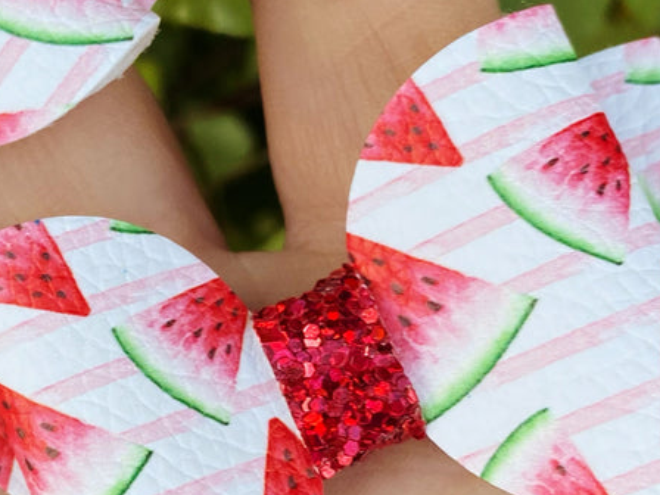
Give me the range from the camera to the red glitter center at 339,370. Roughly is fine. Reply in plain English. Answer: Roughly 18 centimeters from the viewpoint.
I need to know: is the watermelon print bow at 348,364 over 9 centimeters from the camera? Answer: yep
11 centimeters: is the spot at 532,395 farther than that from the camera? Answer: yep
